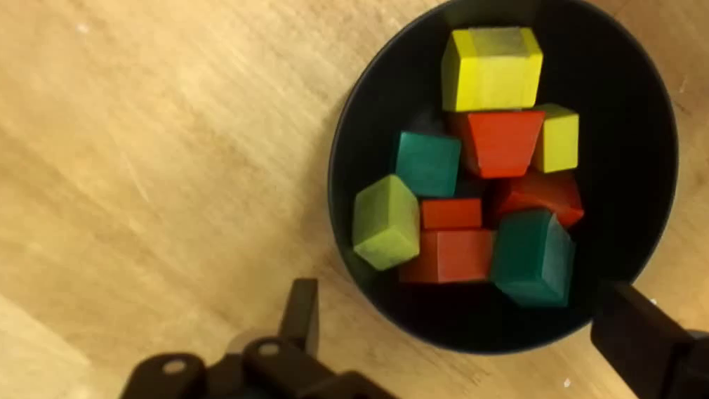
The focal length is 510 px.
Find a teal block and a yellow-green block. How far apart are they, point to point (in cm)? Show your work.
Teal block: at (427, 157), depth ≈ 27.3 cm
Yellow-green block: at (555, 157), depth ≈ 27.0 cm
Offset in the image plane ≈ 6.6 cm
Depth offset = 27.3 - 27.0 = 0.3 cm
Total distance = √(offset in the image plane² + depth offset²) = √(6.6² + 0.3²) = 6.6 cm
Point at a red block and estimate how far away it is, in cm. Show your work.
Location: (499, 134)
Edge pixels: (497, 112), (499, 177)
Size in pixels = √((499 - 497)² + (177 - 112)²) = 65 px
Real size ≈ 3.3 cm
Distance from the camera = focal length × real size / size in pixels = 510 × 3.3 / 65 = 25.9 cm
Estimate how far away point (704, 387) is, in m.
0.094
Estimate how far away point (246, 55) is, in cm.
27.8
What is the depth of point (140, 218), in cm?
29.1
